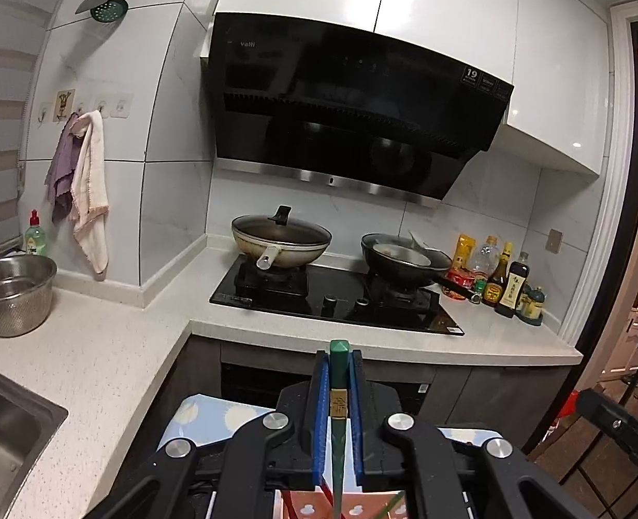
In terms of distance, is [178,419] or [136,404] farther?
[178,419]

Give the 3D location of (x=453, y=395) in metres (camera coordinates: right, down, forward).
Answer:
(0.411, 0.418, 0.854)

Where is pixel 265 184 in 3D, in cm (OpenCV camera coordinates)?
(-21.0, -29.3, 122.0)

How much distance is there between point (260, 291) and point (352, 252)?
0.50 metres

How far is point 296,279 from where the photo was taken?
104.9 cm

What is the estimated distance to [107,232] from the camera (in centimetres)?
65.6

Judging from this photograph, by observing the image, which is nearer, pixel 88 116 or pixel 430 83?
pixel 88 116

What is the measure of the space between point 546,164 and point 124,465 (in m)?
1.69

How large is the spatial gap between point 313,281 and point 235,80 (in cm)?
70.5

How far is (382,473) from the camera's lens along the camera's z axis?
0.201ft

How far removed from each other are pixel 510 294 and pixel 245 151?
3.763 feet

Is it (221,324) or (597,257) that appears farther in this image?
(597,257)

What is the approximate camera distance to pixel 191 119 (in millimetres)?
829

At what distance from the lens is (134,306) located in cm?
70.3

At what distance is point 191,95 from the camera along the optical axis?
772mm

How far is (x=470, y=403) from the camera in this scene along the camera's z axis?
2.849 ft

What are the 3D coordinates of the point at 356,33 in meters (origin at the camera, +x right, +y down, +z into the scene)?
(0.088, -0.607, 0.696)

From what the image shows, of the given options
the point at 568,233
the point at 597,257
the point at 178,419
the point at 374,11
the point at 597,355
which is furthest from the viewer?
the point at 597,355

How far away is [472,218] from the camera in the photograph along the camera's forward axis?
1290mm

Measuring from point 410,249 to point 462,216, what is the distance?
46.4 centimetres

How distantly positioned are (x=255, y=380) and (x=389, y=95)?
0.87 metres

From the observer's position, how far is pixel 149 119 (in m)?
0.59

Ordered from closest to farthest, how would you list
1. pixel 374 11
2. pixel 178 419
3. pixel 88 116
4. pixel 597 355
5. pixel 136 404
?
pixel 136 404 < pixel 178 419 < pixel 88 116 < pixel 374 11 < pixel 597 355
